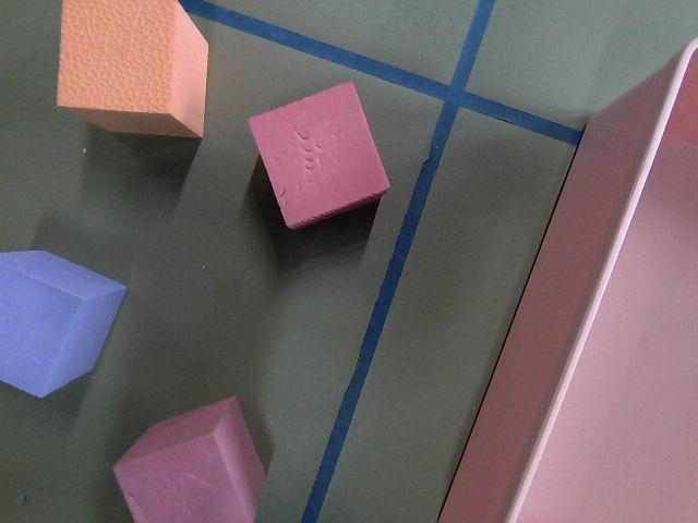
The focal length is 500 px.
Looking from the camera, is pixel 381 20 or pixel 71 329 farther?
pixel 381 20

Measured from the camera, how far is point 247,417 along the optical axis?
0.331m

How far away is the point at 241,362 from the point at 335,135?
0.525 ft

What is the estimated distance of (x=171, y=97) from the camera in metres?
0.263

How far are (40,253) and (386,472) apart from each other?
10.36 inches

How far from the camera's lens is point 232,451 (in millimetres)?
283

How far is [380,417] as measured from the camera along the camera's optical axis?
33.3cm

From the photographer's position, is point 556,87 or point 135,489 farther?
point 556,87

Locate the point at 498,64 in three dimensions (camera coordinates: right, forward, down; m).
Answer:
(0.096, 0.323, -0.126)

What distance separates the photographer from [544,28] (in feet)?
1.060

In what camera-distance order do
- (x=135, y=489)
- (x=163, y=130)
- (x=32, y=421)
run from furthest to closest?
(x=32, y=421) → (x=163, y=130) → (x=135, y=489)

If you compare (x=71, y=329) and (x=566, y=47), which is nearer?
(x=71, y=329)

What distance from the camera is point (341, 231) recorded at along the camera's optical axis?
0.327 m

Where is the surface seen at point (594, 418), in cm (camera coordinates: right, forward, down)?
(16.3, 33.3, 10.6)

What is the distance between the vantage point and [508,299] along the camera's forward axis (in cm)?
33.1

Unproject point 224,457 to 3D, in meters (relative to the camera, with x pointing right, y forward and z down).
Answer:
(-0.067, 0.270, 0.106)

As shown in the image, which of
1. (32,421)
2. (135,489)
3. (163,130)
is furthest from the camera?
(32,421)

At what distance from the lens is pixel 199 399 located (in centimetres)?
33.0

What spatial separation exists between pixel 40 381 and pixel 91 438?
0.079m

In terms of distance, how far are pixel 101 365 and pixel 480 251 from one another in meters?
0.258

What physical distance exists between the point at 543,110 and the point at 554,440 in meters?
0.217

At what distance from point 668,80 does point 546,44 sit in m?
0.101

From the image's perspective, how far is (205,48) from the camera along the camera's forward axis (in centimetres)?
31.1
